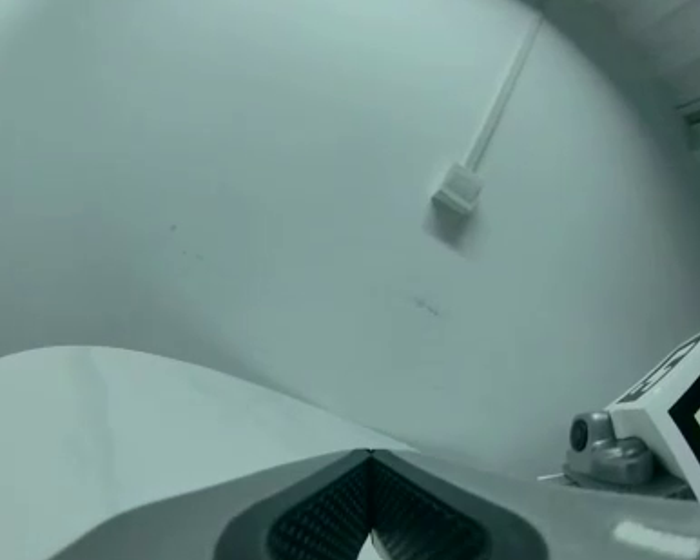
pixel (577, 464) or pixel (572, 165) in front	pixel (577, 464)
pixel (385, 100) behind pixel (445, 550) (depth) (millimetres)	537
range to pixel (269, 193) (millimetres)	570
